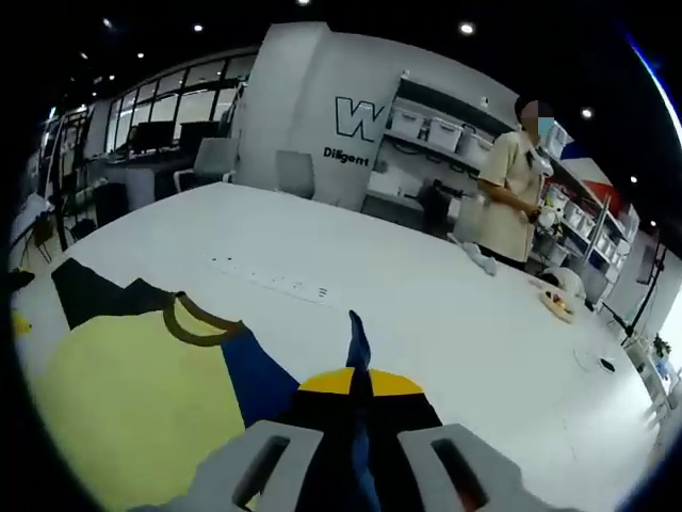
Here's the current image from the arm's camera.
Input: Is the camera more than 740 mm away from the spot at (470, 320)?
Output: No
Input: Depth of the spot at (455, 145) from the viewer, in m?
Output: About 1.564 m
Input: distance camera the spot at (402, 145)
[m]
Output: About 2.150 m
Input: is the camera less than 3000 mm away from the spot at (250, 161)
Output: Yes
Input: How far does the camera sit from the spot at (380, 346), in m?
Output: About 0.317 m
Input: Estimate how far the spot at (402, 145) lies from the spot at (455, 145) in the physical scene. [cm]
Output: About 73.6 cm
